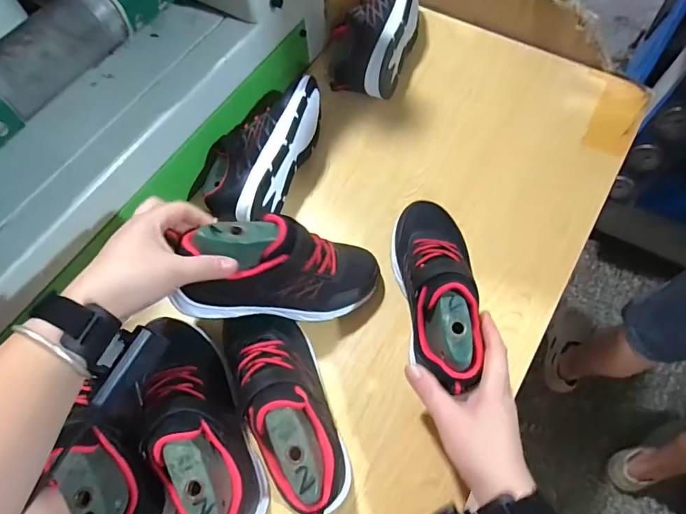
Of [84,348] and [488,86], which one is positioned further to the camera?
[488,86]

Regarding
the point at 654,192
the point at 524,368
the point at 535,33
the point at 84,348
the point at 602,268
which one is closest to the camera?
the point at 84,348

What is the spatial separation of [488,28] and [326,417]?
0.675 metres

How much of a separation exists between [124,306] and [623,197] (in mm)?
1212

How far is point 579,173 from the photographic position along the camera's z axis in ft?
1.916

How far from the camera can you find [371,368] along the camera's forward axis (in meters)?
0.487

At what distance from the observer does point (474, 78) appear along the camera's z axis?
67.0 centimetres

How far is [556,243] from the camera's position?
53.9 cm

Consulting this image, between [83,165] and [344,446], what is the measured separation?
408mm

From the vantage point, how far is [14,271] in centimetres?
40.9

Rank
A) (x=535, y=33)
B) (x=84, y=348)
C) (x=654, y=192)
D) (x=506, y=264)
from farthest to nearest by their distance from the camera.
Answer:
(x=654, y=192) → (x=535, y=33) → (x=506, y=264) → (x=84, y=348)

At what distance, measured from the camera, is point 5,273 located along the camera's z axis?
40.4 cm

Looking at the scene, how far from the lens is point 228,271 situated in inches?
15.60

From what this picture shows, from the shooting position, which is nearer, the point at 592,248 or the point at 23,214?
the point at 23,214

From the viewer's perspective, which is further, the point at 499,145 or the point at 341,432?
the point at 499,145

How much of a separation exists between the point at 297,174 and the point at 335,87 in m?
0.149

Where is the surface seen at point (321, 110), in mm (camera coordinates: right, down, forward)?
(-32, -216, 637)

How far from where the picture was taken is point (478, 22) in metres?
0.737

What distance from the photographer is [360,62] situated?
2.008 ft

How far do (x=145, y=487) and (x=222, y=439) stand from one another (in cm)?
8.0

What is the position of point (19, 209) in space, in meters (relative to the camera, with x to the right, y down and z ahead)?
(-0.337, -0.050, 0.441)

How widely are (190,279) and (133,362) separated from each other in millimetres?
81

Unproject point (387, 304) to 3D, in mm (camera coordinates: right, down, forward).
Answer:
(52, 57, 517)
